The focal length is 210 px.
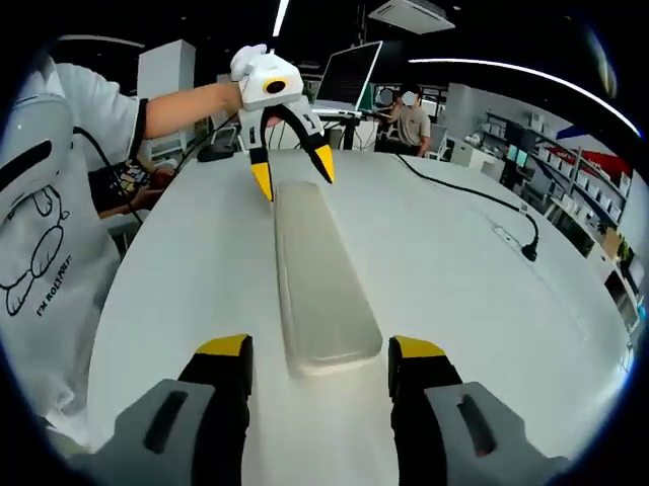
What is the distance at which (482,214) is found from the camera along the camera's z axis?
0.361 metres

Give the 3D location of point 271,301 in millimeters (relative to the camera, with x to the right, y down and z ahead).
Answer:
(-40, 47, 163)

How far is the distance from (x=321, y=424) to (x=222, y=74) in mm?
6125

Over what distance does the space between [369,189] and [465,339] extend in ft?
0.942

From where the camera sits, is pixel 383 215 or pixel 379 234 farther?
pixel 383 215

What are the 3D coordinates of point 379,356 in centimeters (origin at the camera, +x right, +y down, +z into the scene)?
(4.1, 8.0, 13.1)

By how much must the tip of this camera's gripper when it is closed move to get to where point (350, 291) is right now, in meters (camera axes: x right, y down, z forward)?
(0.007, -0.024, 0.009)

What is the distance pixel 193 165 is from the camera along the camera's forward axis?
0.422 metres

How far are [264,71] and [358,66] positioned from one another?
0.472 meters

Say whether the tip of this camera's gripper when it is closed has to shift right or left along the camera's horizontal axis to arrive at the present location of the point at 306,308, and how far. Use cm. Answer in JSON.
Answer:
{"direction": "left", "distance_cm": 2.0}

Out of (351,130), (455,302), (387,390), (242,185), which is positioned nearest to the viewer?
(387,390)

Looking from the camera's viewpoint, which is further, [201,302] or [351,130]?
[351,130]

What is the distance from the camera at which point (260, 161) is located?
234 mm

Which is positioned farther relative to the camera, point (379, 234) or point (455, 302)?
point (379, 234)

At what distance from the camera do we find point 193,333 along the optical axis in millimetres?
127

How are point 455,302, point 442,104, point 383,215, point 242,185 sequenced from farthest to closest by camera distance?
1. point 442,104
2. point 242,185
3. point 383,215
4. point 455,302

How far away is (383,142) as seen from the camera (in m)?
1.951

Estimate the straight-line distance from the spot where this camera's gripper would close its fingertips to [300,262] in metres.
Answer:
0.058

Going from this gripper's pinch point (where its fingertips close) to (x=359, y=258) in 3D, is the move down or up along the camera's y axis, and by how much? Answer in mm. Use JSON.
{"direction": "up", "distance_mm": 39}

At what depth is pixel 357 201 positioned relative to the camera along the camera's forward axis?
0.319 m

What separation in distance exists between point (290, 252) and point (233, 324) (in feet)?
0.242

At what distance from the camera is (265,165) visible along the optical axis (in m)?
0.235

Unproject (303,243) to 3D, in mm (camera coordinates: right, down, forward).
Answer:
(-15, 1, 183)

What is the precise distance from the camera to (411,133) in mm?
1758

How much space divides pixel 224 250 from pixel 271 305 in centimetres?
8.5

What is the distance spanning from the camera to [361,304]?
128mm

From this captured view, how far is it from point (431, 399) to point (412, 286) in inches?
5.91
